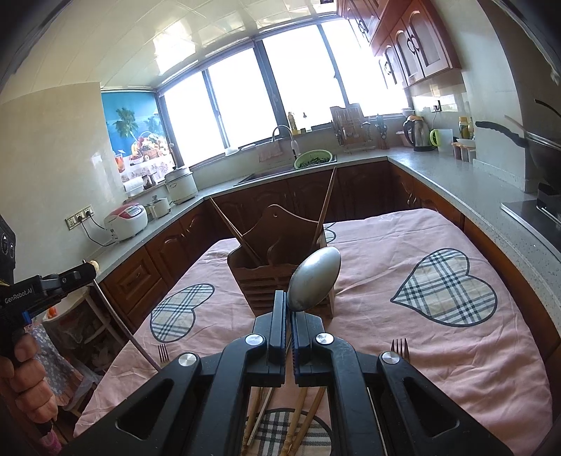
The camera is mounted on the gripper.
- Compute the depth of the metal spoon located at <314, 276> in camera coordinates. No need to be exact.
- 4 inches.
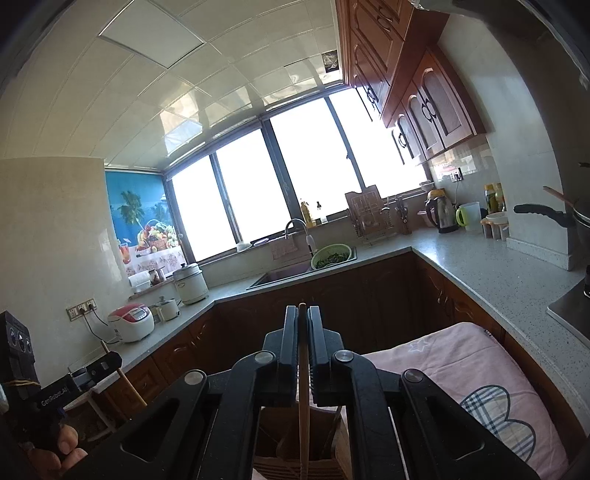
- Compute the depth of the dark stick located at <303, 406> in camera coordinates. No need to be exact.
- 4 inches.
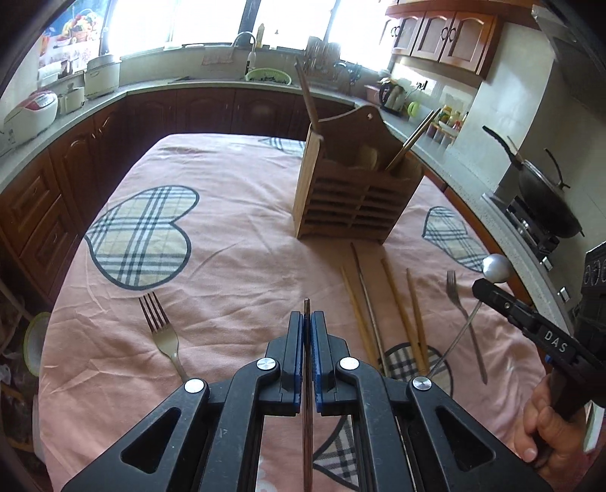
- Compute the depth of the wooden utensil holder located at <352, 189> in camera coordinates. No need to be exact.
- 11 inches.
